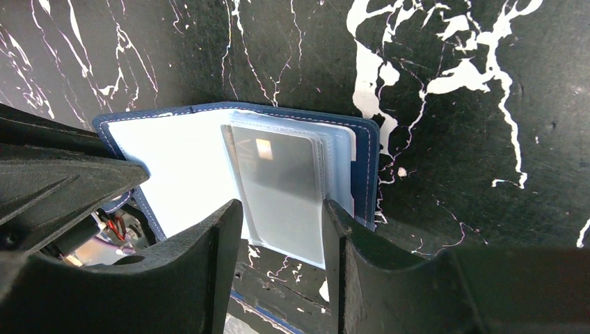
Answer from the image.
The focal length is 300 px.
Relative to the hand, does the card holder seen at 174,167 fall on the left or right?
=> left
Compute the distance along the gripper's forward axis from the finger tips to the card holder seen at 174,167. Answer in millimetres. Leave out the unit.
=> 37
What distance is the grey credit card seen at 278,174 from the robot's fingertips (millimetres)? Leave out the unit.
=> 17
